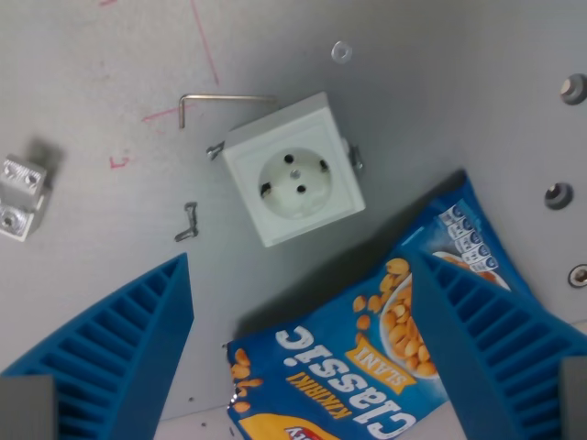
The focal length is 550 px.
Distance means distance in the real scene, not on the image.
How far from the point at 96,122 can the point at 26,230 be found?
0.080 meters

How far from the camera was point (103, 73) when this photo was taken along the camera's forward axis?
1.070 feet

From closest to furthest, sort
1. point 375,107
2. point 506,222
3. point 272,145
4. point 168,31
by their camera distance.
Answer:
point 272,145 < point 168,31 < point 375,107 < point 506,222

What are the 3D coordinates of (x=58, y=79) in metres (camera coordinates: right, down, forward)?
(-0.139, -0.086, 0.327)

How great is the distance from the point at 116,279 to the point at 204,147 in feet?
0.370

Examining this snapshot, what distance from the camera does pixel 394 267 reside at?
33.6cm

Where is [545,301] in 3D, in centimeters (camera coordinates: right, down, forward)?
(17.7, 5.4, 39.7)

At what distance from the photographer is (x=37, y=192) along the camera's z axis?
32.7cm

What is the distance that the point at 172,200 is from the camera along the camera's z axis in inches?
14.12

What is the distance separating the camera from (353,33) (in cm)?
32.2

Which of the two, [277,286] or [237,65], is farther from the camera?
[277,286]

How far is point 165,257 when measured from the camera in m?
0.374

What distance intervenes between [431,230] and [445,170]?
0.043 meters

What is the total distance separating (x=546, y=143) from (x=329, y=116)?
0.151 m

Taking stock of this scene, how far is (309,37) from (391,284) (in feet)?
0.508

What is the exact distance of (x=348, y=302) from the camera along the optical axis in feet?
1.107

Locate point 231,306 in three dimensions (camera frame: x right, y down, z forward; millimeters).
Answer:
(-46, 57, 391)

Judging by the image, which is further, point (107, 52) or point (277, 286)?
point (277, 286)

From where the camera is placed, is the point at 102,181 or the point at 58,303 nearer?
the point at 102,181

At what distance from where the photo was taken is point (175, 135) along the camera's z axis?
342mm

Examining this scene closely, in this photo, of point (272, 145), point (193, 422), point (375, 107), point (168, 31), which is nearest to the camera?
point (272, 145)

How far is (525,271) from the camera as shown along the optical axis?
38.7 cm

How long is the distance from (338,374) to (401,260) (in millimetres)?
86
